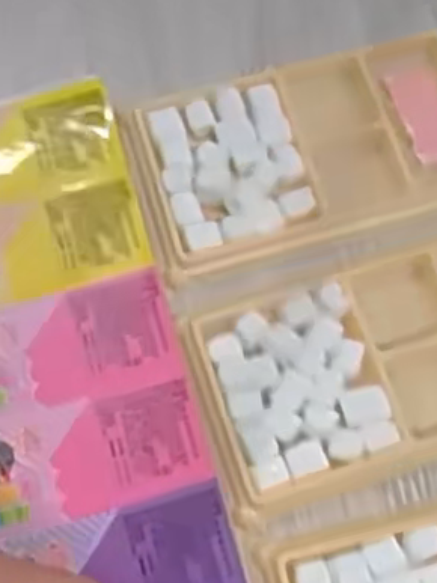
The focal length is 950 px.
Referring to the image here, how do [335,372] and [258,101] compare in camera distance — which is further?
[258,101]

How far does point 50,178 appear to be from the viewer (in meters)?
0.36

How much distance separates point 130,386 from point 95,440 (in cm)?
2.2

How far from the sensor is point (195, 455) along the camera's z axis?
1.076ft

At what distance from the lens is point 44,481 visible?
1.069 ft

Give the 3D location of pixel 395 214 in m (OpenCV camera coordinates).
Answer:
(0.067, -0.029, 0.358)

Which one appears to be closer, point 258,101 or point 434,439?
point 434,439

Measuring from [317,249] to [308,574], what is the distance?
11.6cm

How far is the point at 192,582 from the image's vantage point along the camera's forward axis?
1.027ft

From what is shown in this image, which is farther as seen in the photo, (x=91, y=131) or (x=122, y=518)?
(x=91, y=131)

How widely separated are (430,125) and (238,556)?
18.0cm

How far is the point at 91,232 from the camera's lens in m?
0.35

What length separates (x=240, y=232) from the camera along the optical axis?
346 mm

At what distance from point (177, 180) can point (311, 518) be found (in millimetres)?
131

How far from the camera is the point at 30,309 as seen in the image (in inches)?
13.60

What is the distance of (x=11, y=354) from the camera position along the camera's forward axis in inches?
13.42

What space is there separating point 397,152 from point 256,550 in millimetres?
159

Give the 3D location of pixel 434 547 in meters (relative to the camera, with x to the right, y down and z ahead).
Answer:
(0.071, 0.084, 0.314)

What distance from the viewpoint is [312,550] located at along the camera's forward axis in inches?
12.34

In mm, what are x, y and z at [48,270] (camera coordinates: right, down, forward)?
(-62, -8, 349)

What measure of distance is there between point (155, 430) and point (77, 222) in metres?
0.08
